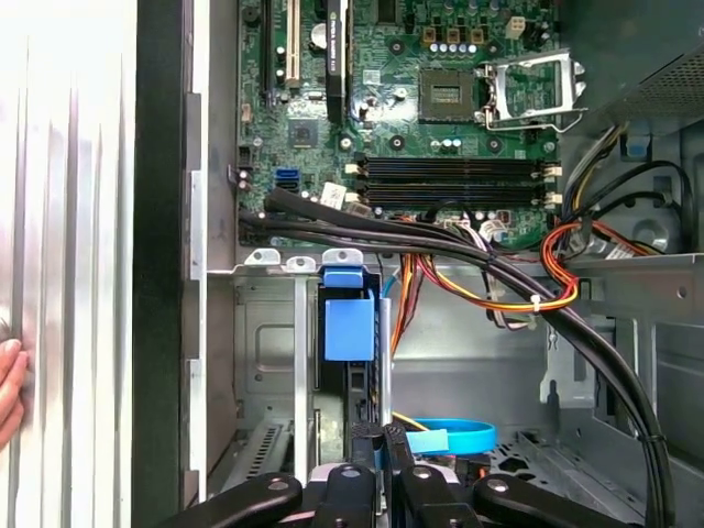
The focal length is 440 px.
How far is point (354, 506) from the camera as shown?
0.312 ft

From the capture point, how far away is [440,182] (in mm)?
328

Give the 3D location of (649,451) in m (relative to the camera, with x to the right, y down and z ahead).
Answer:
(0.146, 0.089, 0.210)

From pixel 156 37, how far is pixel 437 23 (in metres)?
0.239

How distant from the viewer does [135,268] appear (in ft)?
0.551

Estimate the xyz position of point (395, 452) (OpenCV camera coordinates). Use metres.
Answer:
(0.013, 0.056, 0.132)

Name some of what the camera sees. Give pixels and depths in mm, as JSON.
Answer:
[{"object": "metal cage", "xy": [265, 362], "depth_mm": 337}, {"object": "disk", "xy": [350, 330], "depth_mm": 186}]

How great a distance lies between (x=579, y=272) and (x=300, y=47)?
0.858 feet

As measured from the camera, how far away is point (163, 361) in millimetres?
167

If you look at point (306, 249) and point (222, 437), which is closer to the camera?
point (222, 437)

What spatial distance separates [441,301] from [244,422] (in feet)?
0.589

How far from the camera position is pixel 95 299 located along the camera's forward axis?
340 millimetres

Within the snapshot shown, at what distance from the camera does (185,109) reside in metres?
0.174

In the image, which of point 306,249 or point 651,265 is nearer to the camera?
point 651,265

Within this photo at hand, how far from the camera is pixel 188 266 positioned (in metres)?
0.174

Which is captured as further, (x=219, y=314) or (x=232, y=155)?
(x=232, y=155)

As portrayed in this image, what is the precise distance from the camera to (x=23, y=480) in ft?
1.091

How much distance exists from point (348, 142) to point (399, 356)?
0.171m
